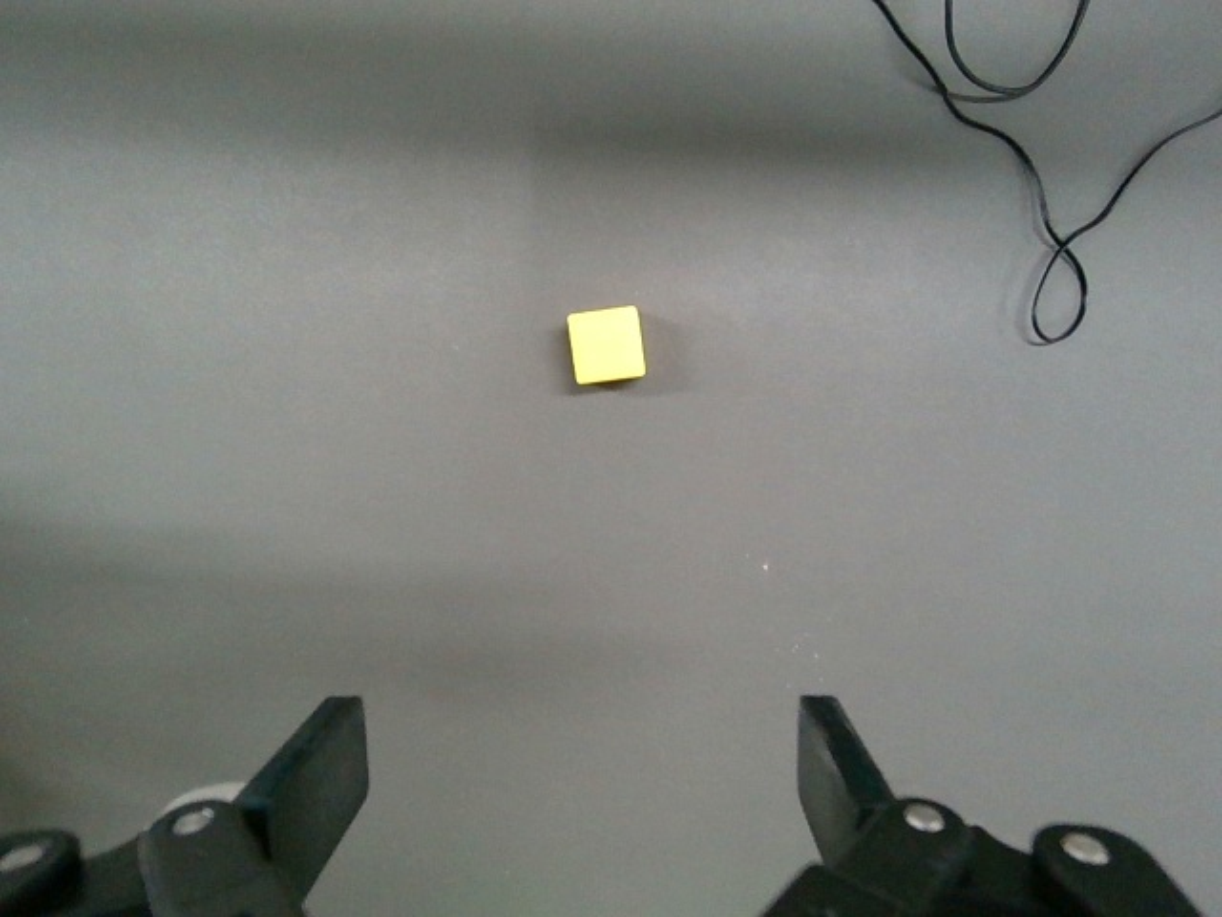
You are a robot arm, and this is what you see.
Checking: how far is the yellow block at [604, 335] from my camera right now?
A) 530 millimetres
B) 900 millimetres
A
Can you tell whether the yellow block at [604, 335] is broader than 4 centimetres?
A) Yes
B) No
A
